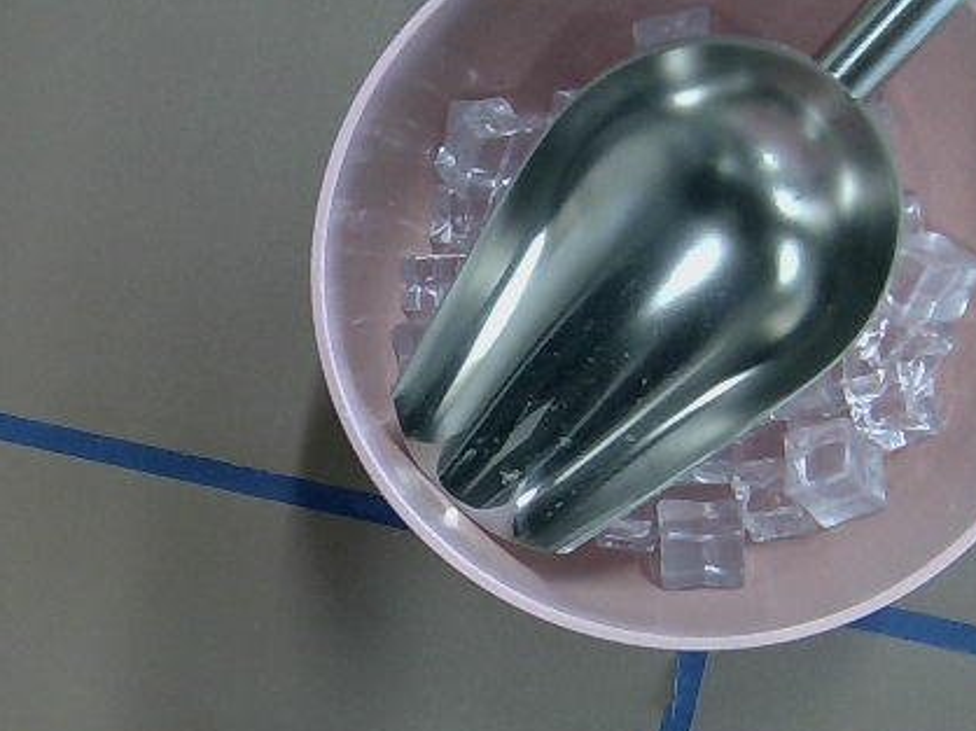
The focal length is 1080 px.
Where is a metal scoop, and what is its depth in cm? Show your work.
Location: (685, 253)
Opposite edges: (567, 112), (867, 318)
Apparent size = √((867 − 567)² + (318 − 112)²) = 364 px
Real size ≈ 9.5 cm
Depth = focal length × real size ÷ apparent size = 1080 × 9.5 ÷ 364 = 28.2 cm
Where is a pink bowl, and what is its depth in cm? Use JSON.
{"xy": [540, 15], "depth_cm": 32.0}
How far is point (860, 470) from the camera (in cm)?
32.0
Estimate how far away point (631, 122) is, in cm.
28.2
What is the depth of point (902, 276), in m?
0.320
